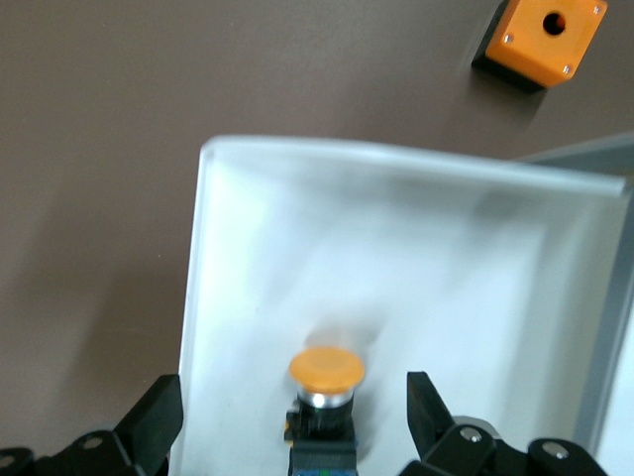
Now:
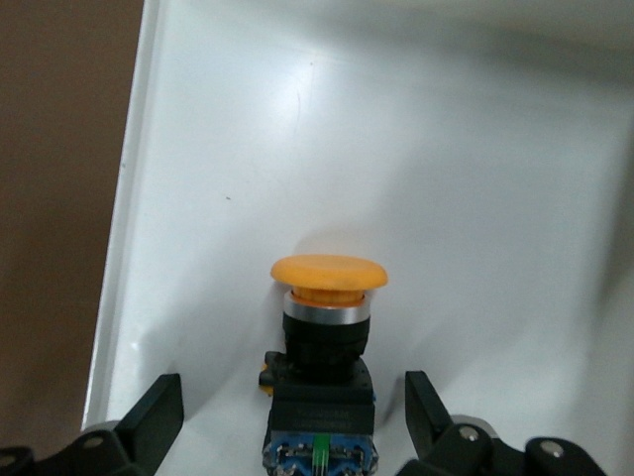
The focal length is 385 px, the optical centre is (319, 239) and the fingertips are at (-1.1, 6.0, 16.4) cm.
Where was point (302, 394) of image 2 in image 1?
[311, 447]
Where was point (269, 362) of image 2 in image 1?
[289, 420]
